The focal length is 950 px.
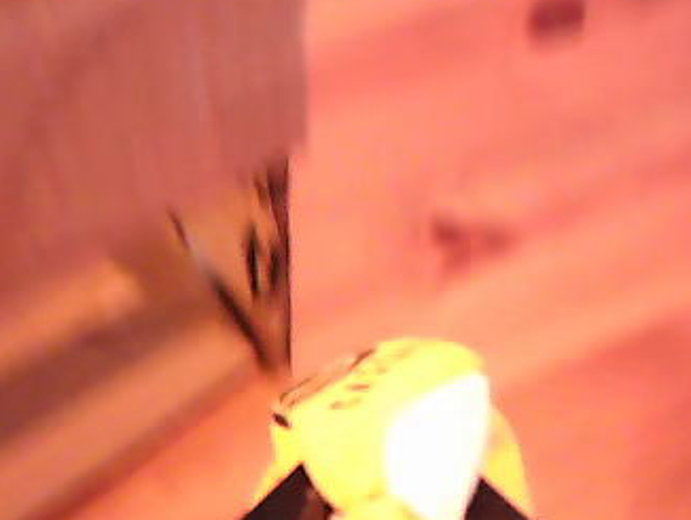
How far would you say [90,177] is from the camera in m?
0.192

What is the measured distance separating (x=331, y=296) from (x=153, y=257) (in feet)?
0.221

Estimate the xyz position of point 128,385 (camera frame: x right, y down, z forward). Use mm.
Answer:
(-67, 39, 296)

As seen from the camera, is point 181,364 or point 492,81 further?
point 492,81

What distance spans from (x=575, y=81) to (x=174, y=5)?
0.275 meters

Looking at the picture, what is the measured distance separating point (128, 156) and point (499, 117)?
9.20 inches

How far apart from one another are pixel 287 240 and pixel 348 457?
6.27 inches

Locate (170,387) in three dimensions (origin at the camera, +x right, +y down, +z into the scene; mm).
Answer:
(-55, 40, 300)

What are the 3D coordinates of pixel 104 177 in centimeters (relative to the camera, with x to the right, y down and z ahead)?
(-4.9, -1.7, 19.5)

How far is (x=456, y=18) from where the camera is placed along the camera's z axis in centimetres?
43.6

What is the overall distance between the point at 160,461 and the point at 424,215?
0.137m

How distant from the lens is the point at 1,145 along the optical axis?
0.559ft

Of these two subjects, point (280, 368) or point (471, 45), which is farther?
point (471, 45)

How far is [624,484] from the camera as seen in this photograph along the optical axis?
303mm

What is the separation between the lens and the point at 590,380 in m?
0.326

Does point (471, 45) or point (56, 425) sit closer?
point (56, 425)

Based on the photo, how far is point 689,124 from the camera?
403 mm

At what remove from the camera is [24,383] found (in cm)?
28.5

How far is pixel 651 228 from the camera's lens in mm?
368

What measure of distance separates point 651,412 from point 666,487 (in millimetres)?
26

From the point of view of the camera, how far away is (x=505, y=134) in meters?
0.394

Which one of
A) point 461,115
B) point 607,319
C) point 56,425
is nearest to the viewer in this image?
point 56,425

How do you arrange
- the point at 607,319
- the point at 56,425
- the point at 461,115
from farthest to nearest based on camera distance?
the point at 461,115 → the point at 607,319 → the point at 56,425
